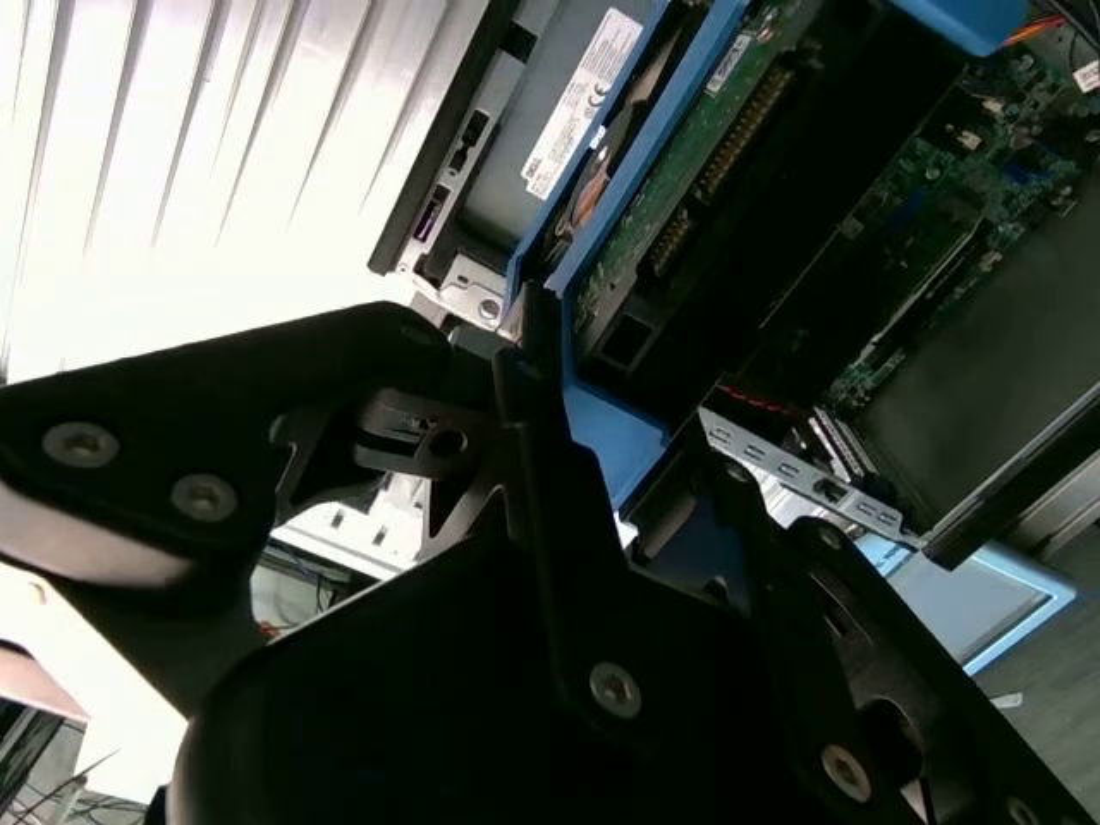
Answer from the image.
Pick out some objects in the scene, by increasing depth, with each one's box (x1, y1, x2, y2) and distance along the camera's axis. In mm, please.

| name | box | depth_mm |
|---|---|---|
| green circuit board | [574, 0, 820, 333] | 119 |
| blue plastic drive caddy | [507, 0, 1026, 509] | 132 |
| green circuit board | [823, 46, 1100, 416] | 413 |

